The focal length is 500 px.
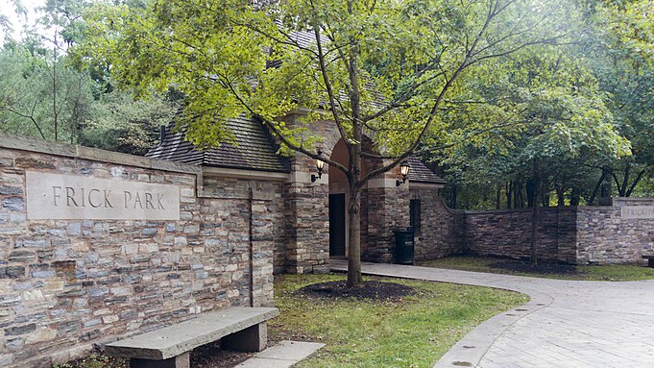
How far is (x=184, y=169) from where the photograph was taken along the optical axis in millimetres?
6806

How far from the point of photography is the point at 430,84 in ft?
36.3

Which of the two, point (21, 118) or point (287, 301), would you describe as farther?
point (21, 118)

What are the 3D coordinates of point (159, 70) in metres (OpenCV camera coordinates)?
(-3.02, -2.05, 9.06)

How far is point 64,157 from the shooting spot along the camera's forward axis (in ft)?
17.1

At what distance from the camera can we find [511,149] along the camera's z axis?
48.9ft

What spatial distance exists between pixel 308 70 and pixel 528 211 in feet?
38.2

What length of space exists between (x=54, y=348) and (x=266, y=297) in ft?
11.8

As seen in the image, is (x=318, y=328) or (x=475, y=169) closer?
(x=318, y=328)

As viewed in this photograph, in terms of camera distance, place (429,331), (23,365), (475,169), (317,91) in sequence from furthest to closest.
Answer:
(475,169) > (317,91) > (429,331) > (23,365)

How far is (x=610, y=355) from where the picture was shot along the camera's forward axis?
5811 mm

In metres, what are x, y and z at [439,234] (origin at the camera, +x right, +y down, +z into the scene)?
(4.36, 1.98, 19.34)

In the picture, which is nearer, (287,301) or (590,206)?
(287,301)

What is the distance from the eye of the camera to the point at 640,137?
13.7m

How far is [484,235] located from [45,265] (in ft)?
56.5

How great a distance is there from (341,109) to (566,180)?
1025 cm

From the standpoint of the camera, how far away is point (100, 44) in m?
9.64

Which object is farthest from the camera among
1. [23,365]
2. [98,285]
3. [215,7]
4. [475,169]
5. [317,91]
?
[475,169]

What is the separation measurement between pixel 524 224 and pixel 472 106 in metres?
9.04

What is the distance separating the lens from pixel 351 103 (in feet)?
34.7

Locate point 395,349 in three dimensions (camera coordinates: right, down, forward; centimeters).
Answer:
(84, 204, 617)

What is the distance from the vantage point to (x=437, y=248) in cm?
1925

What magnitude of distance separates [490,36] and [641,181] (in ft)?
54.4
